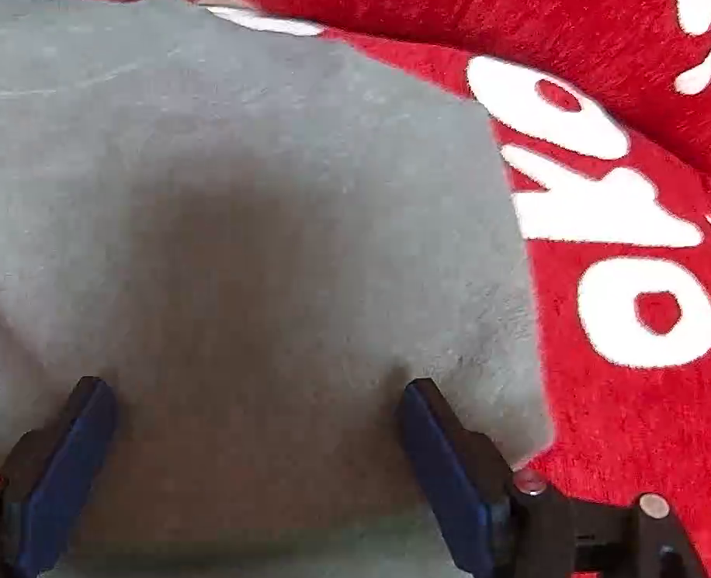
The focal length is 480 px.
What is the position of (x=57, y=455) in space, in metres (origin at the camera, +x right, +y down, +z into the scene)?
(-0.055, 0.033, 0.074)

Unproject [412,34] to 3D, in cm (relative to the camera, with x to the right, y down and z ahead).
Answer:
(3.6, -13.6, 23.4)

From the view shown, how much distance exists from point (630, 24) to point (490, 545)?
0.273 m

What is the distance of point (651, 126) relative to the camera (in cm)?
28.2

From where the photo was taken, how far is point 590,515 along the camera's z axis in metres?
0.078

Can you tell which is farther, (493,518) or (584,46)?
(584,46)

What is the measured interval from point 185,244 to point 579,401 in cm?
14.4

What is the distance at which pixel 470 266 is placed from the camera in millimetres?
160

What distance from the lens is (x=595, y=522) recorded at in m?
0.076

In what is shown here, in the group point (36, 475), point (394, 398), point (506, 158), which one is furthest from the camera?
point (506, 158)

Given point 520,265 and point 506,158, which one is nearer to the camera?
point 520,265

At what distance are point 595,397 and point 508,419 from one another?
5.0 cm

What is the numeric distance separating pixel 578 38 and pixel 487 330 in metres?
0.193

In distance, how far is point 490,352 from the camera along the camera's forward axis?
144 mm

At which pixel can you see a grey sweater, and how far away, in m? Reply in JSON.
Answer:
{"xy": [128, 216], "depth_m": 0.138}

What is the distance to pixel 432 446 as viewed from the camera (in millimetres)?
102

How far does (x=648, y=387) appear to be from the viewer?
170 millimetres

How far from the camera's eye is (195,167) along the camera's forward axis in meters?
0.152
